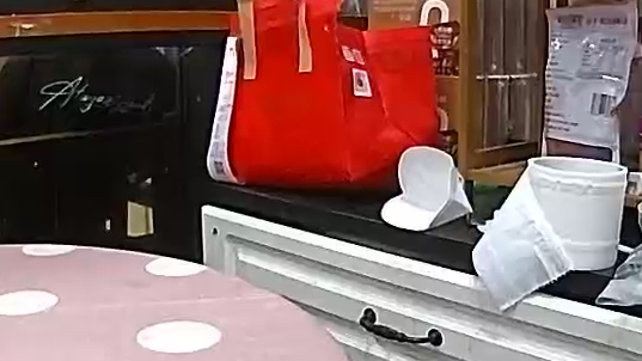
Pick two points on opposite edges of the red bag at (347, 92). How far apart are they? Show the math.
True size ~ 30.3 cm
Endpoints: (222, 74), (435, 105)
Size in pixels = sqrt((435 - 222)**2 + (105 - 74)**2) = 215 px
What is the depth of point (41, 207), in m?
1.56
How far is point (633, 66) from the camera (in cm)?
77.7
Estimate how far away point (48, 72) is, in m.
1.50
